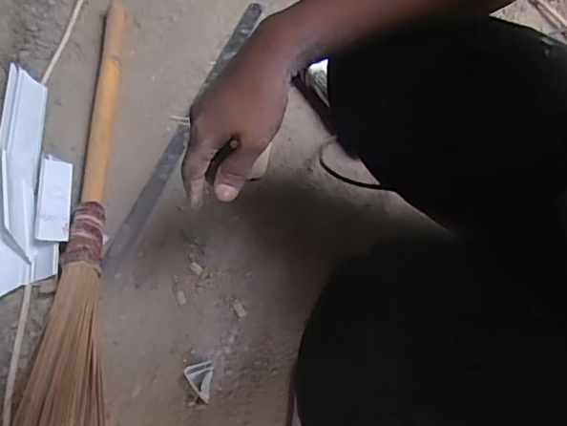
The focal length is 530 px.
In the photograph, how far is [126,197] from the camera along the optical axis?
824 mm

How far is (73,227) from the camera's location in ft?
2.393

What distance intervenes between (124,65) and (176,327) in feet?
1.534

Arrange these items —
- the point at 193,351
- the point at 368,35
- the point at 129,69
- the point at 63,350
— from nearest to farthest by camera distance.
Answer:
the point at 368,35 < the point at 63,350 < the point at 193,351 < the point at 129,69

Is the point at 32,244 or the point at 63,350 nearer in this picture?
the point at 63,350

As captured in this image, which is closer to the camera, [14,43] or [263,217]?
[263,217]

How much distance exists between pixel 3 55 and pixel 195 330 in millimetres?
568

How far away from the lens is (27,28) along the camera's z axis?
0.933 m

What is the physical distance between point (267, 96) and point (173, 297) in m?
0.386

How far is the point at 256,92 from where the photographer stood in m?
0.442

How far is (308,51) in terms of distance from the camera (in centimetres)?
44.0

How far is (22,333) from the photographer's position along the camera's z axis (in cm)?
69.8

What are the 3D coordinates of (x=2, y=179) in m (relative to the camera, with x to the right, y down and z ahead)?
(-0.392, -0.047, 0.739)

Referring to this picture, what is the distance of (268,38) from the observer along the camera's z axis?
45.1cm

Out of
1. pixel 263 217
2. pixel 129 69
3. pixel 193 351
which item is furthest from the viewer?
pixel 129 69

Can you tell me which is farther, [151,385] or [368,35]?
[151,385]

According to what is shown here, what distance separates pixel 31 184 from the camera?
0.772 metres

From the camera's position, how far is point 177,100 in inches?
35.67

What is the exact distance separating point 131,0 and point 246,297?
0.618 metres

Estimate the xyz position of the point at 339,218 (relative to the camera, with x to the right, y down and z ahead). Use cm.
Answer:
(8.5, 0.8, 80.7)

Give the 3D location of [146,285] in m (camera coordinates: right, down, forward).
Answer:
(-0.193, 0.102, 0.747)

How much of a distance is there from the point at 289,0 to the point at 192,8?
0.613ft

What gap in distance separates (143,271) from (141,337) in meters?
0.095
